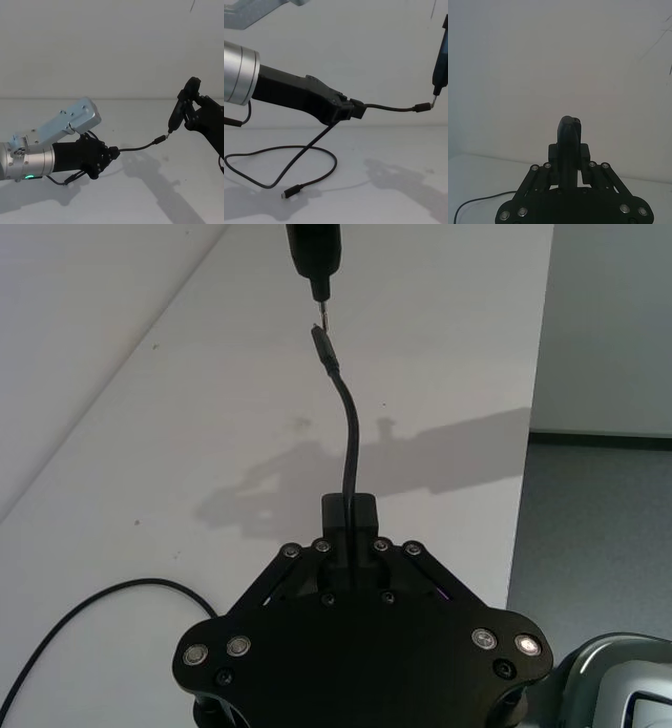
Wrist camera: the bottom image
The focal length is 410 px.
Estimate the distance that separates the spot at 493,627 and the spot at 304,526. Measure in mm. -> 255
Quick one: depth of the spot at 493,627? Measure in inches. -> 4.1
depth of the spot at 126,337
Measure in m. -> 0.586
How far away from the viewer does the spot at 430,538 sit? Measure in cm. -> 32.9
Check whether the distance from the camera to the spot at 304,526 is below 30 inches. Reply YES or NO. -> YES
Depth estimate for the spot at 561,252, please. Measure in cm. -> 85.0
